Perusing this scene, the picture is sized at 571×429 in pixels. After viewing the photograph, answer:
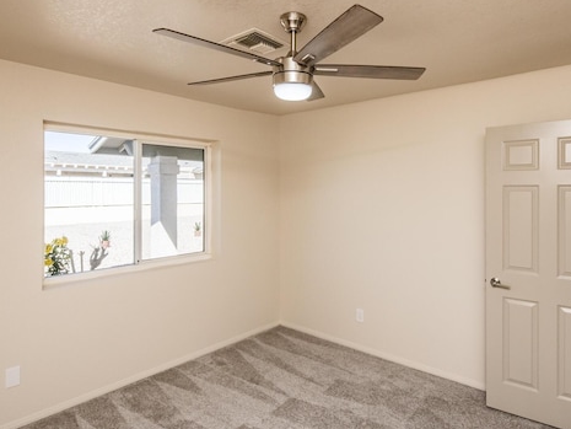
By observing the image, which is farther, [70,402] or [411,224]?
[411,224]

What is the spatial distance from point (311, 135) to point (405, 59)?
184 cm

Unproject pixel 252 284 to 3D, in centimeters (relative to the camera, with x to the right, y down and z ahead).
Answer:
(-37, 79, 442)

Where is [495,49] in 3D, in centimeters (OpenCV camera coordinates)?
(133, -104, 244)

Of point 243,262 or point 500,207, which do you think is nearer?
point 500,207

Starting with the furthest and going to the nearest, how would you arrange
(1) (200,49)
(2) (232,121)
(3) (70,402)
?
(2) (232,121)
(3) (70,402)
(1) (200,49)

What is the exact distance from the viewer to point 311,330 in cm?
439

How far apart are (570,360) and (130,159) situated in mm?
3745

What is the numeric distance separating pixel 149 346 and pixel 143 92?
220 centimetres

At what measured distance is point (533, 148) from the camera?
261 centimetres

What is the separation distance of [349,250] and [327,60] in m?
1.98

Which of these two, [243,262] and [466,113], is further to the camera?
[243,262]

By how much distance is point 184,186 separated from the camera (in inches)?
157

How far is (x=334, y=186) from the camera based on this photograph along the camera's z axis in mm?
4147

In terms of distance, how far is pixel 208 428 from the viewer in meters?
2.64

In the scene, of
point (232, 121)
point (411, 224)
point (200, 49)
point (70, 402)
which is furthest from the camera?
point (232, 121)

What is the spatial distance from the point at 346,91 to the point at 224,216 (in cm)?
174

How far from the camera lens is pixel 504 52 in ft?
8.12

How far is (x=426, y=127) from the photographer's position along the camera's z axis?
3407 millimetres

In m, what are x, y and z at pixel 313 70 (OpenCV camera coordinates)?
(0.14, -0.67, 1.84)

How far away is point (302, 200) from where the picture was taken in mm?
4467

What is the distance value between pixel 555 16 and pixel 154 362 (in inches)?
150

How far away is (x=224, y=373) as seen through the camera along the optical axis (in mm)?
3476
